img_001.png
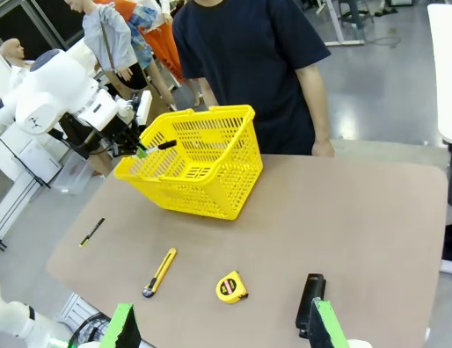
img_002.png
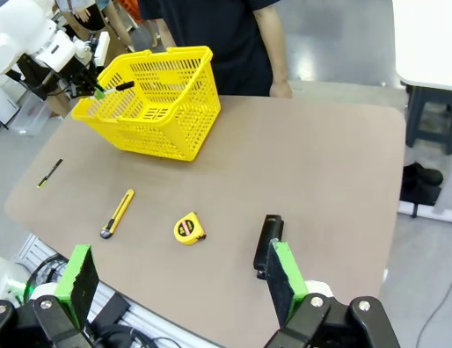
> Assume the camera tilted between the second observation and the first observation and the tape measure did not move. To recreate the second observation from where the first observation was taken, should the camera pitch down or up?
Down.
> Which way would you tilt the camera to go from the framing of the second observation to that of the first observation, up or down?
Up.
